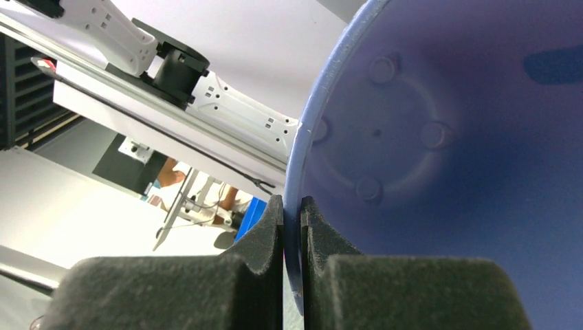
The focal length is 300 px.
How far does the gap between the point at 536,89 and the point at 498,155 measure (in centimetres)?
4.5

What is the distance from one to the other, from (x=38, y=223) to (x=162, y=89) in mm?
3030

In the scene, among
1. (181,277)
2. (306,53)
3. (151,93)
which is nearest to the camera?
(181,277)

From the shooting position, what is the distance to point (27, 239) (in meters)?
2.489

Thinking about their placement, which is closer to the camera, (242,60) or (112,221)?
(242,60)

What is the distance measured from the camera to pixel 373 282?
32 mm

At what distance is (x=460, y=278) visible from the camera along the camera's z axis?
0.032 meters

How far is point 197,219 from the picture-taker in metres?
1.493

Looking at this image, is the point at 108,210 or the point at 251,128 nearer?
the point at 251,128

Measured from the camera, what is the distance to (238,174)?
115.0 cm

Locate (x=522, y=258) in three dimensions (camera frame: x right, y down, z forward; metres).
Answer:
(0.145, 0.057, 0.188)

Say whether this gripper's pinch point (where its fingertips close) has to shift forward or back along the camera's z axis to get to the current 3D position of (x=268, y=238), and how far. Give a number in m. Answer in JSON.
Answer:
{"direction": "back", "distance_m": 0.061}

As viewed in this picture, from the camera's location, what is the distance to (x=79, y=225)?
2689 mm

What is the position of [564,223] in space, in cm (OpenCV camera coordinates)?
(16.6, 3.4, 18.2)

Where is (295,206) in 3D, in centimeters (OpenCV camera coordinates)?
(0.0, 1.5, 11.8)

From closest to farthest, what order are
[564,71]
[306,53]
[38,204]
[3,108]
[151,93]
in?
[564,71], [151,93], [306,53], [3,108], [38,204]

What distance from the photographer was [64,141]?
3.027 metres

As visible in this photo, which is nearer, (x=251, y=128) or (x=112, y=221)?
(x=251, y=128)

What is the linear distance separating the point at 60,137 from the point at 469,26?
151.57 inches

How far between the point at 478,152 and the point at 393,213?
7.3 cm

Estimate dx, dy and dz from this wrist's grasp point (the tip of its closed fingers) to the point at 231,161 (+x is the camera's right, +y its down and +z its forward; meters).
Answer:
(-0.236, -0.044, 0.924)

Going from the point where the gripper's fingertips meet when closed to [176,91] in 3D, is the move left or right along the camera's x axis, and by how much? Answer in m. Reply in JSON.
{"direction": "left", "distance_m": 0.185}

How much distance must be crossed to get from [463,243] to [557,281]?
2.08 inches

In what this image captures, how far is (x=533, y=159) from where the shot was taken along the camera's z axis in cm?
19.1

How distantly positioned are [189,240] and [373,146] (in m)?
3.138

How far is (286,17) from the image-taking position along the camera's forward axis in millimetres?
676

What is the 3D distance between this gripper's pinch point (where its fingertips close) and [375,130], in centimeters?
7.8
